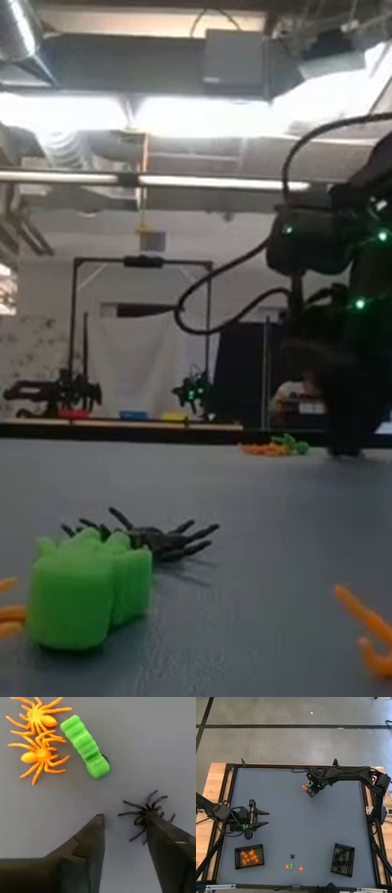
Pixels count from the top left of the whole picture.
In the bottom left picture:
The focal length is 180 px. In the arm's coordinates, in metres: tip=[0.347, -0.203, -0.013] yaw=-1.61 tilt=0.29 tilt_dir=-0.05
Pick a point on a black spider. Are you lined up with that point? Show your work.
Black spider: pixel (145, 812)
Going straight down, the gripper lands at: (124, 823)
Offset right in the image ~ 0.012 m
Offset up in the image ~ 0.007 m
Image right, in the arm's axes = (cos(yaw), sin(yaw)) = (cos(-1.61), sin(-1.61)) = (-0.039, -0.999)
Image up, in the arm's axes = (-sin(yaw), cos(yaw)) = (0.999, -0.039)
Move = offset right * image right + offset up * image up = 0.012 * (-0.039, -0.999) + 0.007 * (0.999, -0.039) = (0.007, -0.012) m
New position = tip + move = (0.347, -0.203) + (0.007, -0.012) = (0.354, -0.215) m
Length of the move = sqrt(0.007**2 + (-0.012)**2) = 0.014 m
Lined up (within 0.02 m)? 0.014 < 0.02, so yes
